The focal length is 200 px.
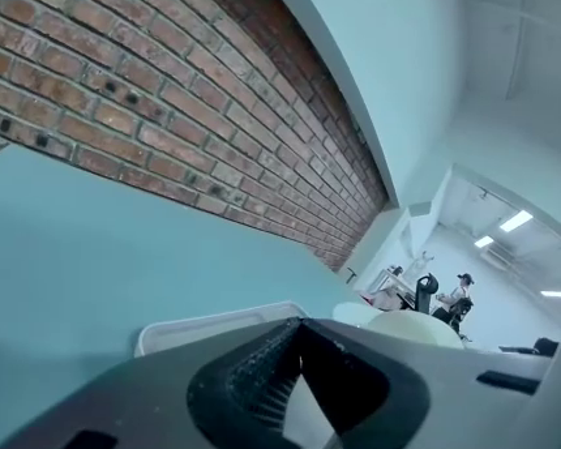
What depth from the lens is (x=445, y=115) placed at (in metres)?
1.339

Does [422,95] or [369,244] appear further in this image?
[369,244]

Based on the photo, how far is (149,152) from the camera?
1.549 feet

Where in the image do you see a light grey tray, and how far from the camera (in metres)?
(208, 325), 0.249 metres

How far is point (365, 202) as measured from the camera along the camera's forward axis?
1.458 m

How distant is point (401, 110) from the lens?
842mm

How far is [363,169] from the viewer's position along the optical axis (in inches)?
46.08

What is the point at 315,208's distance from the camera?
1070mm

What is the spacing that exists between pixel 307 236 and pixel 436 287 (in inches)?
55.60

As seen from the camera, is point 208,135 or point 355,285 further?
point 355,285

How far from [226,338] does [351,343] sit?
2.22 inches

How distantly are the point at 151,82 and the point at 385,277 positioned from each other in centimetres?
436.0

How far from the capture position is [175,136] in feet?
1.619

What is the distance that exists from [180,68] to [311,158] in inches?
24.07

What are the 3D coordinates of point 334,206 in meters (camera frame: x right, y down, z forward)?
(0.337, -0.110, 1.196)

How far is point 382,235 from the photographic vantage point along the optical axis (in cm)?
170.3

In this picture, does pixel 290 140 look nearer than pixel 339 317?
No

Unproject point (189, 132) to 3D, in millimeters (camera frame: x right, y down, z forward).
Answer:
(-261, -259, 511)
